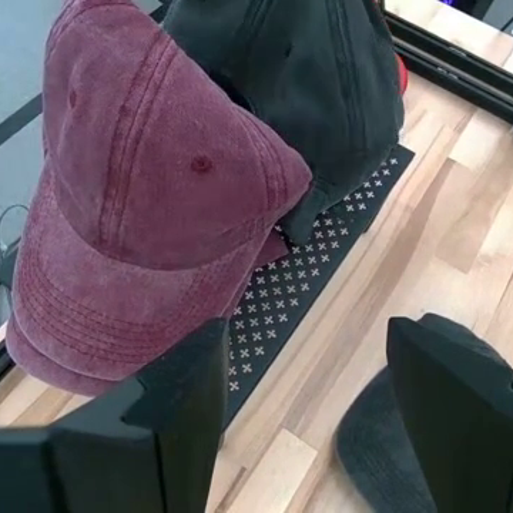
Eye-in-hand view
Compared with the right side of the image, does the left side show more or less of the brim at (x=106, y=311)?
more

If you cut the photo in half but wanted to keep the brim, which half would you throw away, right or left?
right

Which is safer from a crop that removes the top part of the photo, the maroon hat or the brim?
the brim

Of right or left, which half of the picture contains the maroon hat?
left

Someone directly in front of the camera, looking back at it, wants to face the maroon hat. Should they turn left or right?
right

